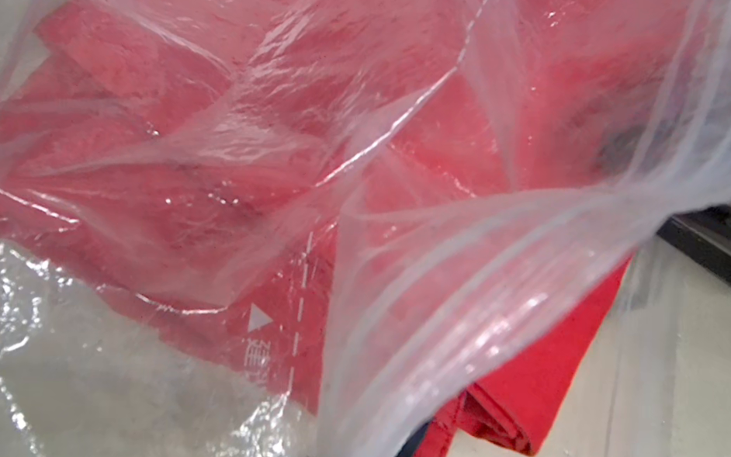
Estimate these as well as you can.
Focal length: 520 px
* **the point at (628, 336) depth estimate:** 10.1 inches
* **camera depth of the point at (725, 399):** 10.1 inches
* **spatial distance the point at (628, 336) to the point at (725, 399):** 1.9 inches
